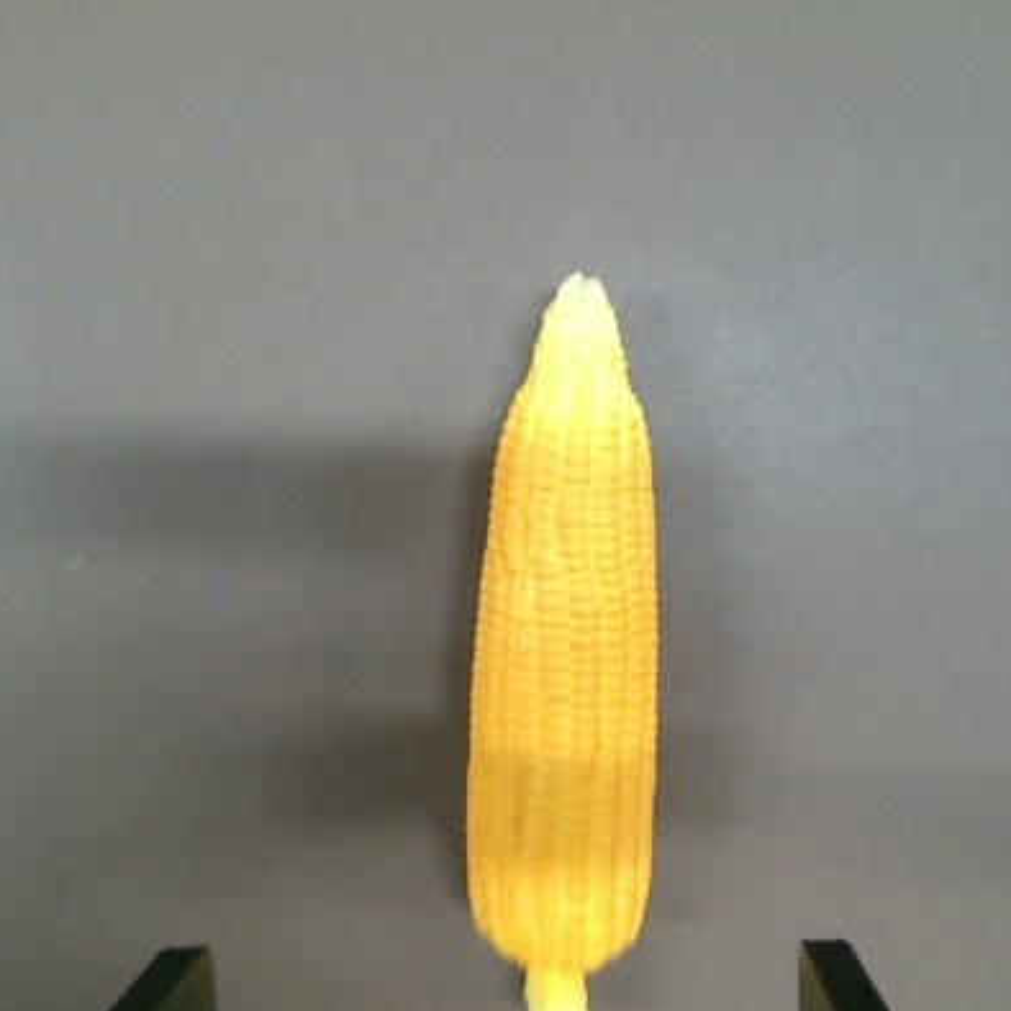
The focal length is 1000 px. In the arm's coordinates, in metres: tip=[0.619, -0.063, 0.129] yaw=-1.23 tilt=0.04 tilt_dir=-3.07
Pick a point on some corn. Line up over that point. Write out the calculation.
Corn: pixel (563, 719)
Spot straight below the gripper: (531, 791)
Error right in the picture ≈ 0.008 m
Error up in the picture ≈ 0.017 m
Picture right, in the arm's axes = (cos(yaw), sin(yaw)) = (cos(-1.23), sin(-1.23)) = (0.334, -0.942)
Picture up, in the arm's axes = (-sin(yaw), cos(yaw)) = (0.942, 0.334)
Move = error right × picture right + error up × picture up = 0.008 × (0.334, -0.942) + 0.017 × (0.942, 0.334) = (0.019, -0.002) m
Goal = tip + move = (0.619, -0.063) + (0.019, -0.002) = (0.638, -0.065) m
Distance to move = √(0.019² + (-0.002)²) = 0.019 m
Lined up before moving (within 0.02 m)? 0.019 < 0.02, so yes
